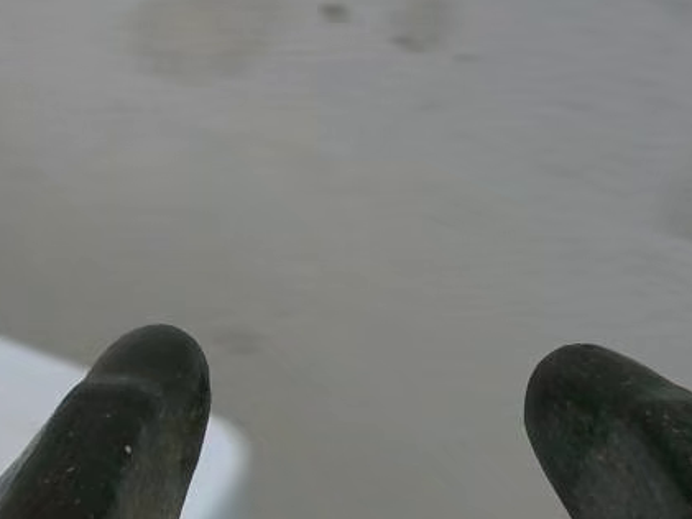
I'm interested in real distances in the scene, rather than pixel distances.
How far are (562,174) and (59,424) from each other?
27.6 cm

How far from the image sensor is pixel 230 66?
1.082ft

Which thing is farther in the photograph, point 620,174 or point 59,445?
point 620,174

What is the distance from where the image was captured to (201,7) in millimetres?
323

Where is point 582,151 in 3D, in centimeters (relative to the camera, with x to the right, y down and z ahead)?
(10.4, -4.7, 30.0)

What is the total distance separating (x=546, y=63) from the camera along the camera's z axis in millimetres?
292

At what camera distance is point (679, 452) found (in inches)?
2.70

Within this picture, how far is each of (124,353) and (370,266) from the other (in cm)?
26.3

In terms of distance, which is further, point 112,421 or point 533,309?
point 533,309

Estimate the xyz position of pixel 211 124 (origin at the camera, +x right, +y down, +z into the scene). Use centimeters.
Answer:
(-6.9, -6.9, 34.3)

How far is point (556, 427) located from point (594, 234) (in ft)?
0.77

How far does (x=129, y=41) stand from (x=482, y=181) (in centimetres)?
19.0

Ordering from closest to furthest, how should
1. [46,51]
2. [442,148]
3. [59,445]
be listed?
[59,445] < [442,148] < [46,51]

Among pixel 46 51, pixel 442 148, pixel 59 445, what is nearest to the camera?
pixel 59 445

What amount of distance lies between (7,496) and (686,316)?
31.8cm

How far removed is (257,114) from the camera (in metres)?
0.34

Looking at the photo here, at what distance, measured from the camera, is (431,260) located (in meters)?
0.34

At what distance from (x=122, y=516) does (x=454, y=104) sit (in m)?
0.27

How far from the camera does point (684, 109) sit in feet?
0.93

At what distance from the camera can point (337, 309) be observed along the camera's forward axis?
364 millimetres

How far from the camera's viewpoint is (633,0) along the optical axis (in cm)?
27.5

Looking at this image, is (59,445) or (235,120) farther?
(235,120)

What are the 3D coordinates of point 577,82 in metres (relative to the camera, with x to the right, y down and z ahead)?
(0.098, -0.075, 0.291)
